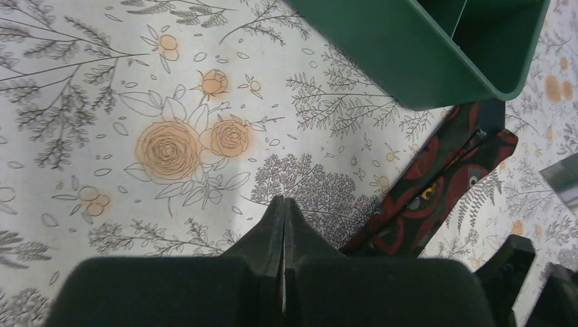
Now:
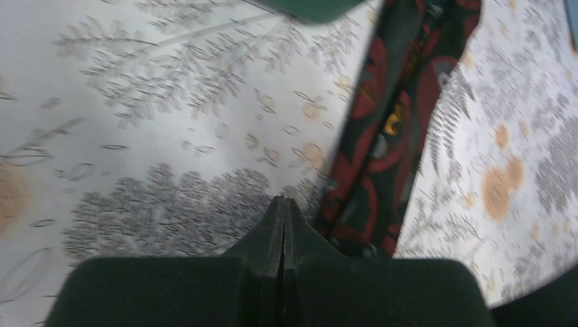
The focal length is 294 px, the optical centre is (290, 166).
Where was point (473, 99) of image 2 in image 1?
[500, 193]
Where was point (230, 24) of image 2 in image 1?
[364, 95]
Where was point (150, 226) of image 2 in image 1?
[293, 183]
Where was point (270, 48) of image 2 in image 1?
[380, 114]
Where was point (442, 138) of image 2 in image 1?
[469, 210]
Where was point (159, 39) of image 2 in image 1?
[328, 92]
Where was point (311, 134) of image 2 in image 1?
[386, 171]
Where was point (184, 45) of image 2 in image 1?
[339, 98]
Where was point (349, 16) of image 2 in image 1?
[430, 111]
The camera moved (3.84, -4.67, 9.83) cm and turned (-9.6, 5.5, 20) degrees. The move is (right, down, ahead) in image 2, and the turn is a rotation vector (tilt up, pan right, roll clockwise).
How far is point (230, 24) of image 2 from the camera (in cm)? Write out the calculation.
Same point in image 1: (364, 95)
Lens distortion: small
Without the rotation = (364, 95) rotated by (9.6, -5.5, -20) degrees = (300, 25)
Disparity in x = 300 - 230 = 70 px
Pixels from centre = 300 - 290 = 10 px
Depth = (focal length * move right - pixels from centre * move ahead) / disparity = (294 * 3.84 - 10 * 9.83) / 70 = (1128.96 - 98.3) / 70 = 1030.66 / 70 = 14.7 cm
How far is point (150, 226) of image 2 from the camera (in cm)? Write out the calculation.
Same point in image 1: (293, 183)
Lens distortion: small
Without the rotation = (293, 183) rotated by (9.6, -5.5, -20) degrees = (262, 137)
Disparity in x = 262 - 150 = 112 px
Pixels from centre = 262 - 290 = -28 px
Depth = (focal length * move right - pixels from centre * move ahead) / disparity = (294 * 3.84 - (-28) * 9.83) / 112 = (1128.96 - (-275.24)) / 112 = 1404.2 / 112 = 12.5 cm
